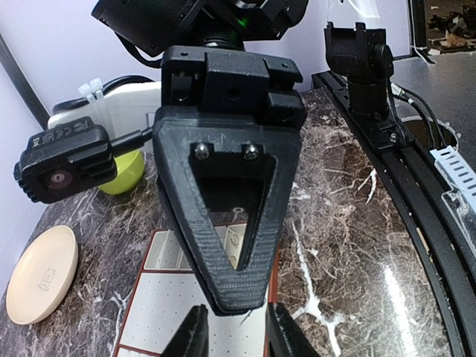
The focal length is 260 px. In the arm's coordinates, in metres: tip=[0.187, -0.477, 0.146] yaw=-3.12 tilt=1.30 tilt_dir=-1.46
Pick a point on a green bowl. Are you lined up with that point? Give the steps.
Green bowl: pixel (131, 166)
Where the gripper would land if it went straight down: (237, 314)
Error right in the picture ~ -0.211 m
Error up in the picture ~ 0.291 m
Picture right, in the arm's axes = (cos(yaw), sin(yaw)) = (cos(-3.12), sin(-3.12)) = (-1.000, -0.022)
Picture up, in the arm's axes = (-sin(yaw), cos(yaw)) = (0.022, -1.000)
Move = error right * picture right + error up * picture up = -0.211 * (-1.000, -0.022) + 0.291 * (0.022, -1.000) = (0.217, -0.286) m
Target = tip + move = (0.187, -0.477) + (0.217, -0.286) = (0.404, -0.763) m
Distance to move = sqrt(0.217**2 + (-0.286)**2) = 0.359 m
Lined up (within 0.02 m)? 0.359 >= 0.02, so no
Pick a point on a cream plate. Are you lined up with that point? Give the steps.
Cream plate: pixel (43, 273)
Where the gripper would land if it went straight down: (237, 314)
Error right in the picture ~ -0.403 m
Error up in the picture ~ 0.124 m
Picture right, in the arm's axes = (cos(yaw), sin(yaw)) = (cos(-3.12), sin(-3.12)) = (-1.000, -0.022)
Picture up, in the arm's axes = (-sin(yaw), cos(yaw)) = (0.022, -1.000)
Move = error right * picture right + error up * picture up = -0.403 * (-1.000, -0.022) + 0.124 * (0.022, -1.000) = (0.406, -0.115) m
Target = tip + move = (0.187, -0.477) + (0.406, -0.115) = (0.593, -0.592) m
Distance to move = sqrt(0.406**2 + (-0.115)**2) = 0.422 m
Lined up (within 0.02 m)? 0.422 >= 0.02, so no
